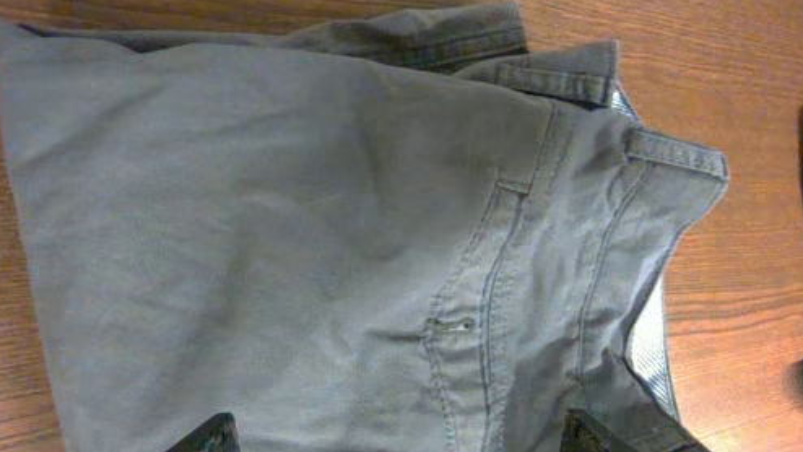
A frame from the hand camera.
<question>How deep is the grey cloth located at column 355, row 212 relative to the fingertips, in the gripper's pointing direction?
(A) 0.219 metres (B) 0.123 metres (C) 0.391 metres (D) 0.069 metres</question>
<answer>B</answer>
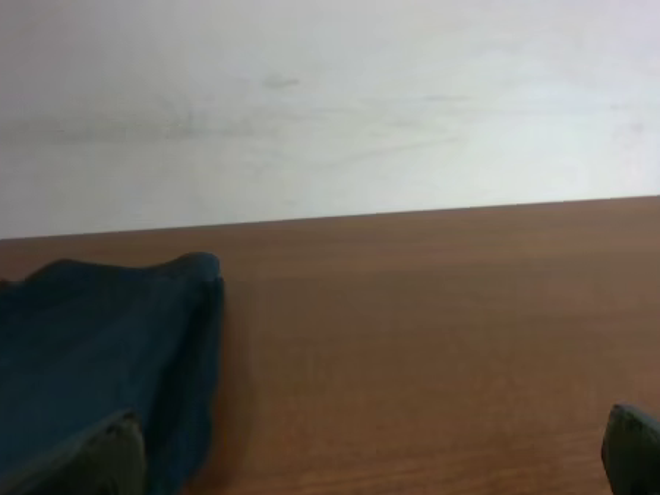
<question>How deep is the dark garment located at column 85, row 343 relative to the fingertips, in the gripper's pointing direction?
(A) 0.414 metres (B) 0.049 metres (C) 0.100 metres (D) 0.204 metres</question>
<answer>D</answer>
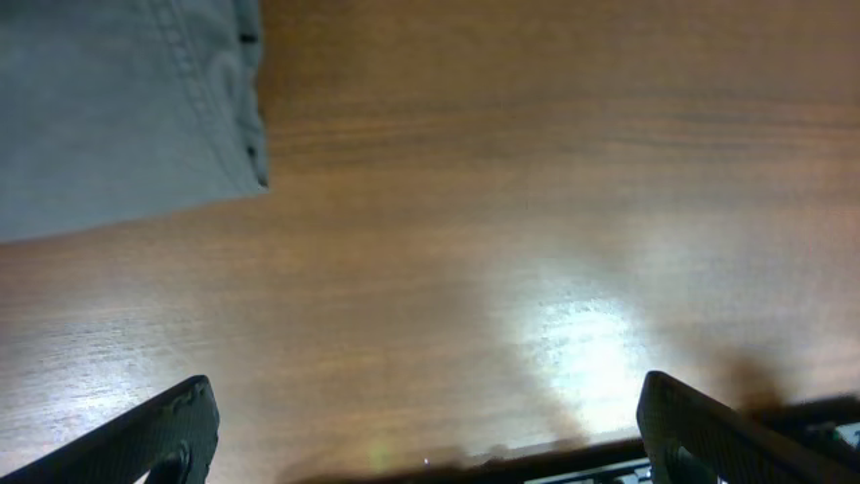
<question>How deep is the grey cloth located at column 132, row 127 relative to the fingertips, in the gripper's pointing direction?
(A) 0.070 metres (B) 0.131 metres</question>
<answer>B</answer>
